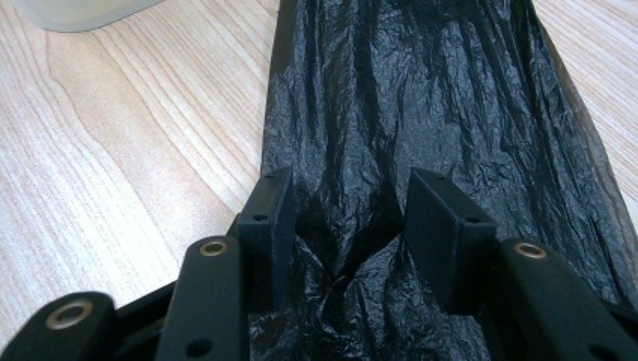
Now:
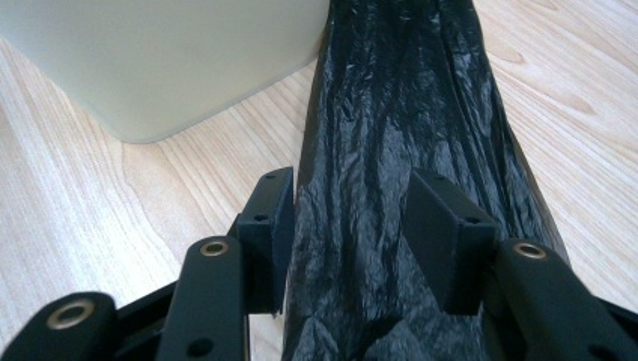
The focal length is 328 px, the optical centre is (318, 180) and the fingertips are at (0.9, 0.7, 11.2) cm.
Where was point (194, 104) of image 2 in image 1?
out of view
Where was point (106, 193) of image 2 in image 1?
[24, 89]
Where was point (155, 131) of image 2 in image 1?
[87, 12]
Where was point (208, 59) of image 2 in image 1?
out of view
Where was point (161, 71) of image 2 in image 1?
out of view
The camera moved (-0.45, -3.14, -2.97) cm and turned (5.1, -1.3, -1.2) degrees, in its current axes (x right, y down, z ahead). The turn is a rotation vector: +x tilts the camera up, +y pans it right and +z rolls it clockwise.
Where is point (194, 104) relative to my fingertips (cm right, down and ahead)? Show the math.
Same point in image 1: out of view, so can't triangulate
Depth ~ 16.5 cm
Right of the camera = (x - centre x) * depth / focal length = (194 - 318) * 16.5 / 328 = -6.2 cm
Down from the camera = (y - centre y) * depth / focal length = (104 - 180) * 16.5 / 328 = -3.8 cm
From the fingertips = (right, down, depth) - fingertips = (-6.2, -3.8, 16.5) - (0.9, 0.7, 11.2) = (-7.1, -4.5, 5.3) cm
Would closing now pinch that exact spot? no
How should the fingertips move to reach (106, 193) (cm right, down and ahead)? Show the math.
Same point in image 1: (24, 89)
Lens distortion: small
Without the rotation = (24, 89) rotated by (-5.1, 1.3, 1.2) degrees = (45, 115)
Shift in y = 115 - 193 = -78 px
Pixels from centre = 115 - 180 = -65 px
Depth = (focal length * move down - pixels from centre * move ahead) / shift = (328 * (-3.14) - (-65) * (-2.97)) / (-78) = (-1029.92 - 193.05) / (-78) = -1222.97 / (-78) = 15.7 cm
Right of the camera = (x - centre x) * depth / focal length = (106 - 318) * 15.7 / 328 = -10.1 cm
Down from the camera = (y - centre y) * depth / focal length = (193 - 180) * 15.7 / 328 = 0.6 cm
From the fingertips = (right, down, depth) - fingertips = (-10.1, 0.6, 15.7) - (0.9, 0.7, 11.2) = (-11.0, -0.1, 4.5) cm
Would closing now pinch that exact spot? no
